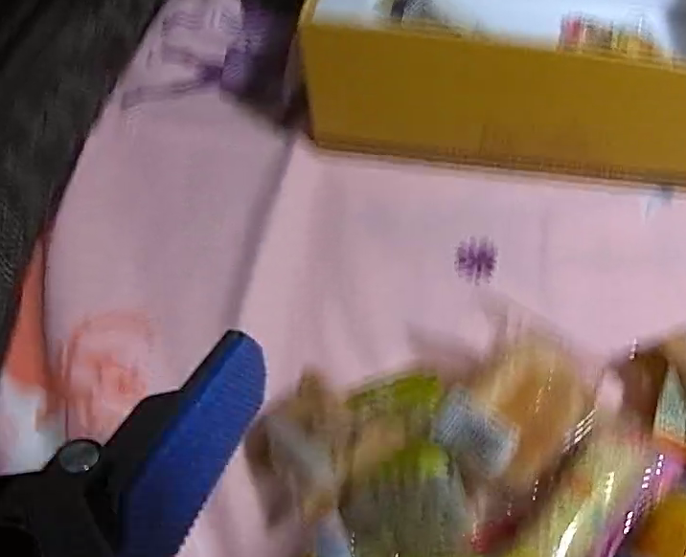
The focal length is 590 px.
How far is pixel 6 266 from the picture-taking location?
1.021ft

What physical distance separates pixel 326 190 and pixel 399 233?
60mm

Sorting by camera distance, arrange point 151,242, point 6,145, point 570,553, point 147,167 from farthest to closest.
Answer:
1. point 147,167
2. point 151,242
3. point 6,145
4. point 570,553

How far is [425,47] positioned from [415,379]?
0.181 metres

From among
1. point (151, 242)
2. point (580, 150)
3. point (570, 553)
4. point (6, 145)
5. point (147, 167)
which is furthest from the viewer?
point (147, 167)

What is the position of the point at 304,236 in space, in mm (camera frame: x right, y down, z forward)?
(-25, -27, 385)

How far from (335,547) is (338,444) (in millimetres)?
76

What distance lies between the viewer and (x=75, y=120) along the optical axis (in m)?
0.366

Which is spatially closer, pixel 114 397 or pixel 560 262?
pixel 114 397

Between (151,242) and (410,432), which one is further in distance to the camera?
(151,242)

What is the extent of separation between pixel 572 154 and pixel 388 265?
0.470ft

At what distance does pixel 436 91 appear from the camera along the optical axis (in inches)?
13.33

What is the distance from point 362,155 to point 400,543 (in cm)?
26.1

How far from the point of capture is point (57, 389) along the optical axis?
0.329 metres

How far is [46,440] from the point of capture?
1.074ft

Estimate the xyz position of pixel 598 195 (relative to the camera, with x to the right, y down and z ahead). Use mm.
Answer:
(178, -56, 381)

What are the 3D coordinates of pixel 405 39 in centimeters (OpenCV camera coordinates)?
(3.2, -13.3, 30.9)

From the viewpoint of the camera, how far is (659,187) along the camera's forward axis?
0.376 m

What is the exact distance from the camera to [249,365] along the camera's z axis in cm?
12.0

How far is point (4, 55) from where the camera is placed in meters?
0.326

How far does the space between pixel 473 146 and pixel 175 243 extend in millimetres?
213

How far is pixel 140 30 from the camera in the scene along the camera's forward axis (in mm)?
421

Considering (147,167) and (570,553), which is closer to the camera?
(570,553)
